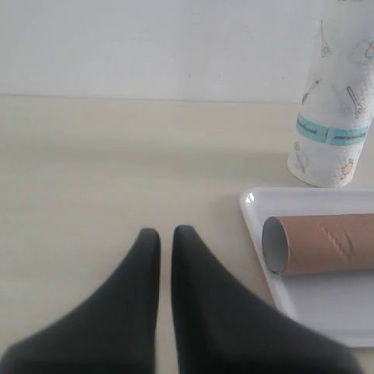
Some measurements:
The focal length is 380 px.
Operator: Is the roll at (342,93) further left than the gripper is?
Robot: No.
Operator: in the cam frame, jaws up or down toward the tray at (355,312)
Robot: Down.
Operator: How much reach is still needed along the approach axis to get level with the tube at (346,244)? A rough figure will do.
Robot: 18 centimeters.
